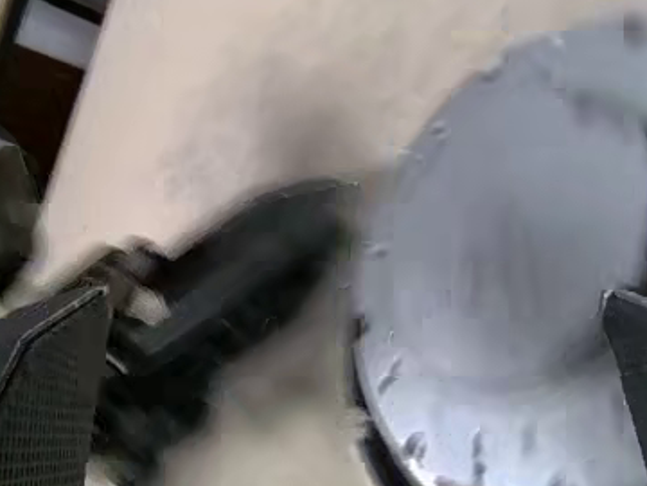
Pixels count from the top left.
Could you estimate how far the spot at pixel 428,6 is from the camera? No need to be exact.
about 8in
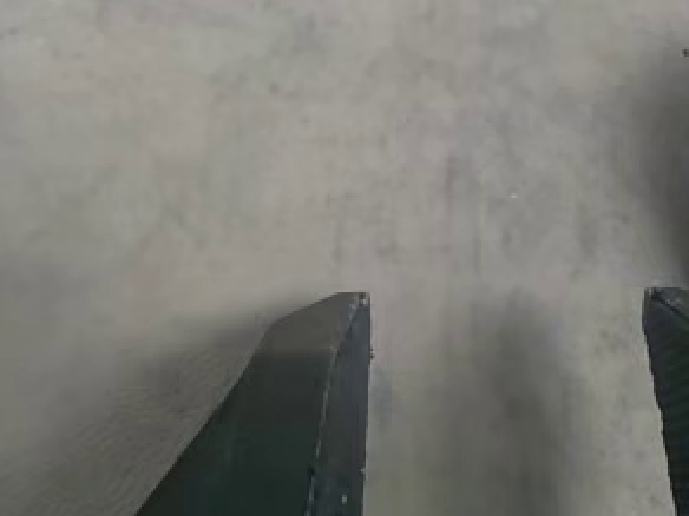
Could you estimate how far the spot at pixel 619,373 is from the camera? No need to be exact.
about 4in
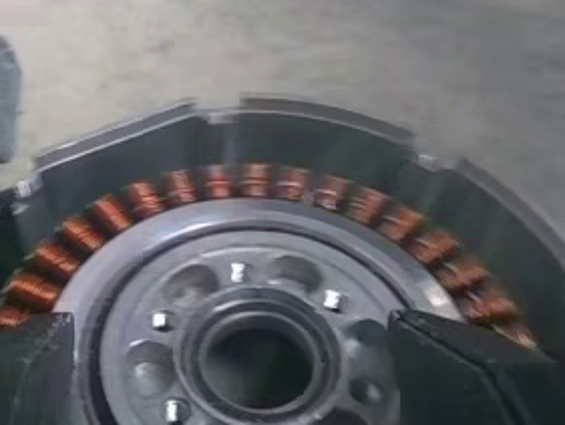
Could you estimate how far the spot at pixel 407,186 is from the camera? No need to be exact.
about 5in
